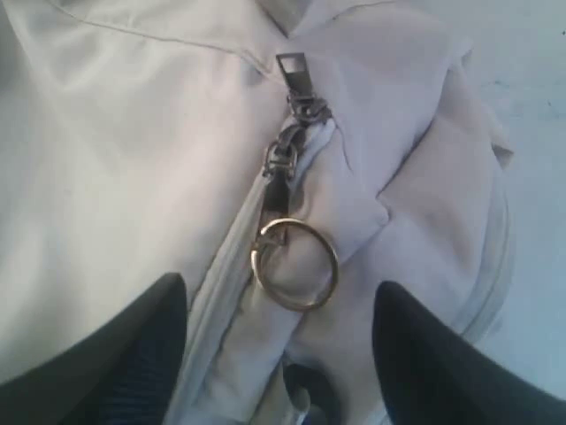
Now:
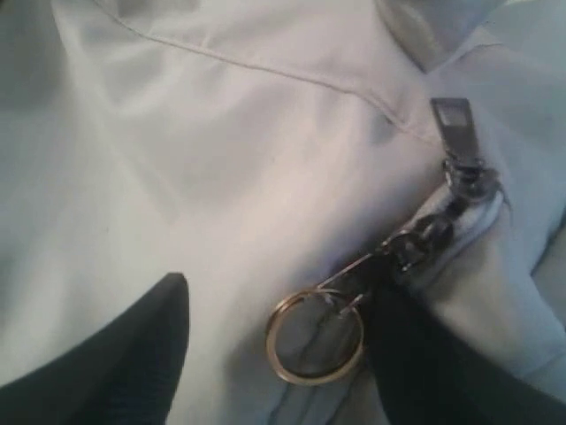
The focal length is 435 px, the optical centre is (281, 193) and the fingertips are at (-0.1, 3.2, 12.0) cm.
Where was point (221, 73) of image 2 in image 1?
[143, 47]
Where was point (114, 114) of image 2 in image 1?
[62, 91]
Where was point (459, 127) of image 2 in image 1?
[298, 73]
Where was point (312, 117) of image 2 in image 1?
[209, 75]
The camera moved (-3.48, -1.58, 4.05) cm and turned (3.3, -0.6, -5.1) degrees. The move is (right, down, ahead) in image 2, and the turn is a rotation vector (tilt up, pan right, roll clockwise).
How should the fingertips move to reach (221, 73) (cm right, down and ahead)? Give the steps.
In image 1: (143, 47)
Lens distortion: small
With the camera's turn undone = (143, 47) rotated by (-3.3, 0.6, 5.1) degrees = (163, 64)
Shift in x = 163 - 221 = -58 px
Pixels from centre = 163 - 281 = -118 px
Depth = (focal length * move right - pixels from centre * move ahead) / shift = (435 * (-3.48) - (-118) * 4.05) / (-58) = (-1513.8 - (-477.9)) / (-58) = -1035.9 / (-58) = 17.9 cm
Right of the camera = (x - centre x) * depth / focal length = (221 - 281) * 17.9 / 435 = -2.5 cm
Down from the camera = (y - centre y) * depth / focal length = (73 - 193) * 17.9 / 435 = -4.9 cm
Offset = (right, down, depth) - fingertips = (-2.5, -4.9, 17.9) - (-0.1, 3.2, 12.0) = (-2.4, -8.1, 5.9) cm
Between the fingers? no
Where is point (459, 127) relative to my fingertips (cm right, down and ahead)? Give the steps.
In image 1: (298, 73)
Lens distortion: small
With the camera's turn undone = (298, 73) rotated by (-3.3, 0.6, 5.1) degrees = (312, 102)
Shift in x = 312 - 459 = -147 px
Pixels from centre = 312 - 281 = 31 px
Depth = (focal length * move right - pixels from centre * move ahead) / shift = (435 * (-3.48) - 31 * 4.05) / (-147) = (-1513.8 - 125.55) / (-147) = -1639.35 / (-147) = 11.2 cm
Right of the camera = (x - centre x) * depth / focal length = (459 - 281) * 11.2 / 435 = 4.6 cm
Down from the camera = (y - centre y) * depth / focal length = (127 - 193) * 11.2 / 435 = -1.7 cm
Offset = (right, down, depth) - fingertips = (4.6, -1.7, 11.2) - (-0.1, 3.2, 12.0) = (4.7, -4.9, -0.8) cm
Between the fingers? no
